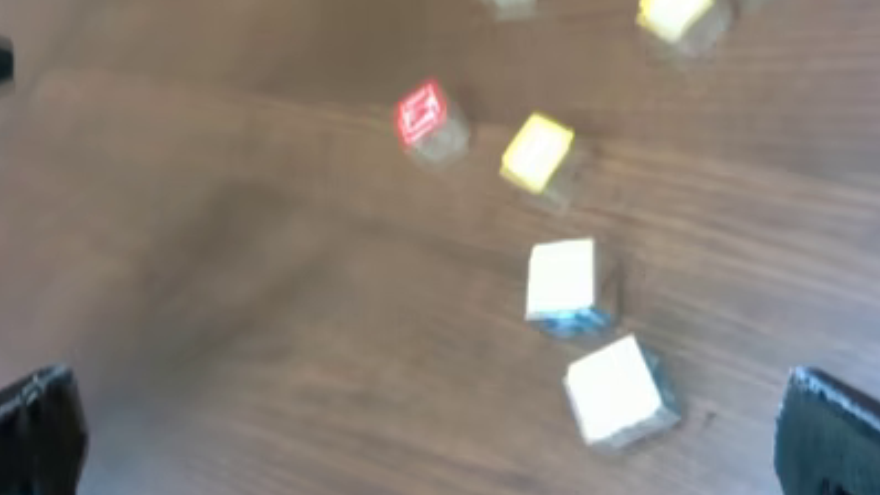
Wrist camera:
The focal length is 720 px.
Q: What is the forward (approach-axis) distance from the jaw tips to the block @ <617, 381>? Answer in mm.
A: 144 mm.
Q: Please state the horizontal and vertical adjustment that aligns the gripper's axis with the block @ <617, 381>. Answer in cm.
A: Right 7.3 cm; down 12.9 cm.
